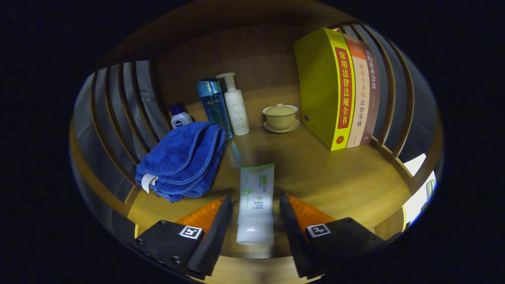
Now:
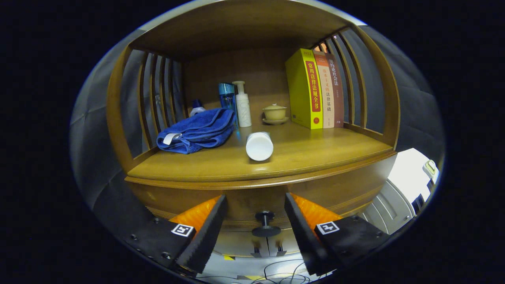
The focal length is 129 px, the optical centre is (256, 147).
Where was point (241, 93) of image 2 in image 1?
[232, 90]
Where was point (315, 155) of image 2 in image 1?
hidden
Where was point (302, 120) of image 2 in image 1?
[317, 129]
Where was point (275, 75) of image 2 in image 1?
[281, 60]
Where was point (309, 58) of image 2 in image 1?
[339, 44]
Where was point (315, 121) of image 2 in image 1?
[339, 141]
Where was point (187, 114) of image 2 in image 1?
[170, 122]
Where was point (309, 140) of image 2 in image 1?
[328, 189]
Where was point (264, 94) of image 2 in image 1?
[265, 87]
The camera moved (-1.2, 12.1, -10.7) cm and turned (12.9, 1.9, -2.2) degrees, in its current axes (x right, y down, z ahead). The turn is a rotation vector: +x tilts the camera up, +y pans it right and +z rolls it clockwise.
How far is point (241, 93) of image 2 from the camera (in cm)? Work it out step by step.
Match in image 1: (232, 90)
Lens distortion: too large to triangulate
Depth by eye ~ 40.8 cm
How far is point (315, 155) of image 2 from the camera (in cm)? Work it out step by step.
Match in image 1: hidden, so can't triangulate
Depth by eye ~ 18.0 cm
